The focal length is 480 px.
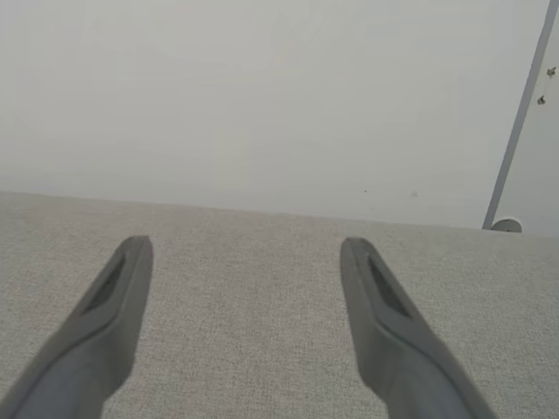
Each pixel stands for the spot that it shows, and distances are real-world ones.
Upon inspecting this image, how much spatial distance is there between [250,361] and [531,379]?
0.174m

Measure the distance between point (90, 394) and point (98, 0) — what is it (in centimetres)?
55.6

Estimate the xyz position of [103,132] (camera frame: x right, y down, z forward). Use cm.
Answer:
(-23.1, -10.1, 61.3)

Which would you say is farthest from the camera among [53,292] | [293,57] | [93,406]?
[293,57]

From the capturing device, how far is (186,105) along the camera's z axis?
1.952 feet

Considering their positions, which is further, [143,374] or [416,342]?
[143,374]

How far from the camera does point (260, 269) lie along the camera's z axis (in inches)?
15.34

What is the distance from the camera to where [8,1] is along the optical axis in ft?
1.724

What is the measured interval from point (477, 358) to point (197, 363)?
17.9 centimetres

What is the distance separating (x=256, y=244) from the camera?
0.422 m

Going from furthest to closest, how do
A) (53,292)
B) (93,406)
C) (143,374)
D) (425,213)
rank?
(425,213) → (53,292) → (143,374) → (93,406)

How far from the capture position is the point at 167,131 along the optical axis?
612mm

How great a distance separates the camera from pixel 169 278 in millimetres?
369

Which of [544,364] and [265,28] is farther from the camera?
[265,28]

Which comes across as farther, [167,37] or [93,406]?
[167,37]

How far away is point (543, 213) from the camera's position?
743 millimetres

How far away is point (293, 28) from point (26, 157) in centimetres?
39.6

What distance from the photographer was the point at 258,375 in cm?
29.8

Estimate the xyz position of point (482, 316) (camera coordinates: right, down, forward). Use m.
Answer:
(0.146, 0.077, 0.368)

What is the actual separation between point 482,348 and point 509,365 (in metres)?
0.017

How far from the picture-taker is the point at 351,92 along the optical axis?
58.7 cm

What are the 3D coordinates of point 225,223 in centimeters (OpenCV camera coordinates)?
(-5.1, 1.3, 45.5)

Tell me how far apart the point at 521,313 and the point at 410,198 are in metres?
0.298
